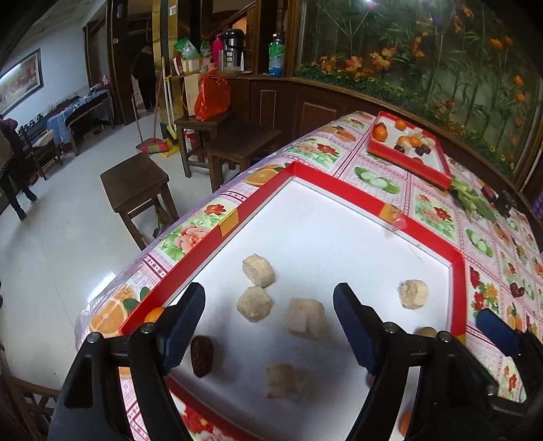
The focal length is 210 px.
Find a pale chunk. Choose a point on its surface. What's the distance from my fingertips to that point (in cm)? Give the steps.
Where the fingertips would meet: pixel (268, 284), depth ≈ 13.1 cm
Pale chunk: pixel (257, 268), depth ≈ 13.7 cm
Forward = object depth - fingertip depth = 13.7 - 13.1 = 0.6 cm
Right of the fingertips ≈ -0.7 cm
Down from the fingertips ≈ -0.9 cm
Total distance = sqrt(forward^2 + right^2 + down^2) = sqrt(0.6^2 + (-0.7)^2 + (-0.9)^2) = 1.3 cm
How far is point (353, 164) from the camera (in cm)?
29.0
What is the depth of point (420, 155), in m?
0.343
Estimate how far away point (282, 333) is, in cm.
12.7
